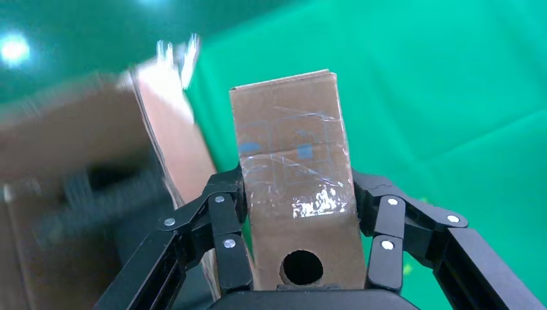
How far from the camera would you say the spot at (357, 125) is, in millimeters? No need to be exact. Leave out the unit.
408
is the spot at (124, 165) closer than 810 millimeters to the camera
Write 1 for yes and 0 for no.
1
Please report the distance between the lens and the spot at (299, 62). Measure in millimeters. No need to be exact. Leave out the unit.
430
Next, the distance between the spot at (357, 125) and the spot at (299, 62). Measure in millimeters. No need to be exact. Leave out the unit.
130
